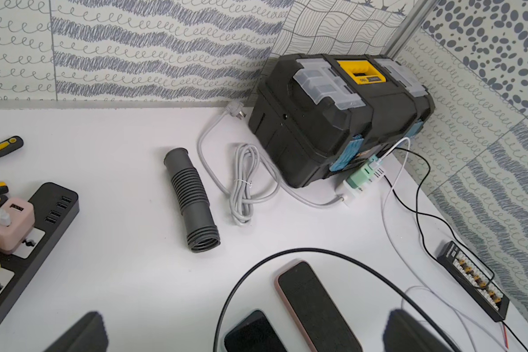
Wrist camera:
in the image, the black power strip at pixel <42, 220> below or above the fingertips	above
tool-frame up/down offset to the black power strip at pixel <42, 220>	down by 143 millimetres
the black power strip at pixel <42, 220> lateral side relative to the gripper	left
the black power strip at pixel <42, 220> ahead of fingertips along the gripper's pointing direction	235 millimetres
